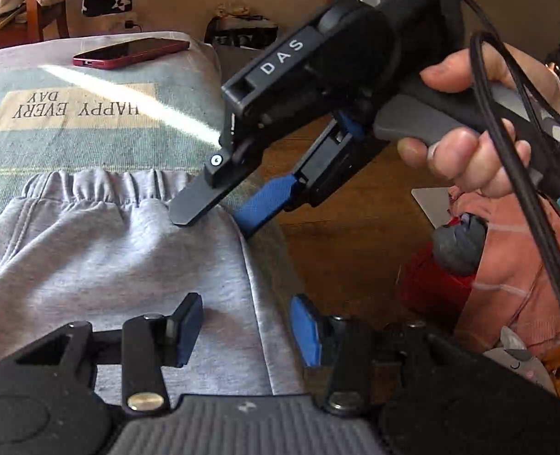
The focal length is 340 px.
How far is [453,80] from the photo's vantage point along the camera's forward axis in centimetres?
13.4

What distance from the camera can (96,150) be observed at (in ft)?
0.729

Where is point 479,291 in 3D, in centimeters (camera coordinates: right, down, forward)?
(41.2, 13.3, 61.4)

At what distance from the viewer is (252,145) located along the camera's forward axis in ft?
0.492

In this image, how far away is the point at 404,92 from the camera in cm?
15.0

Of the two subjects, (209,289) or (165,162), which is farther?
(165,162)

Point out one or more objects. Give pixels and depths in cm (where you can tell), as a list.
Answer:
- red phone (131, 52): 33.4 cm
- wooden floor (346, 241): 98.1 cm
- chair (35, 3)

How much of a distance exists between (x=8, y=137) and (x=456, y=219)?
2.627 ft

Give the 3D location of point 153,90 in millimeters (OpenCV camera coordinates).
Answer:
(-119, -131, 294)

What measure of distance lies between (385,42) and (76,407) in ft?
0.535

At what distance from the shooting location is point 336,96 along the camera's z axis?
0.147 metres

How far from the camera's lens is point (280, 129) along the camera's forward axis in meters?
0.150

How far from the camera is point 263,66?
12.7 cm

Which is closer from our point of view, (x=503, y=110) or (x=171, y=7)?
(x=503, y=110)

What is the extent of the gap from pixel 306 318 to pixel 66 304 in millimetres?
117

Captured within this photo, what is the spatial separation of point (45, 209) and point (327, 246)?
82.9 centimetres

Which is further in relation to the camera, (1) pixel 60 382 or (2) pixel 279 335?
(2) pixel 279 335

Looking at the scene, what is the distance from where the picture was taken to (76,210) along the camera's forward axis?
0.596ft
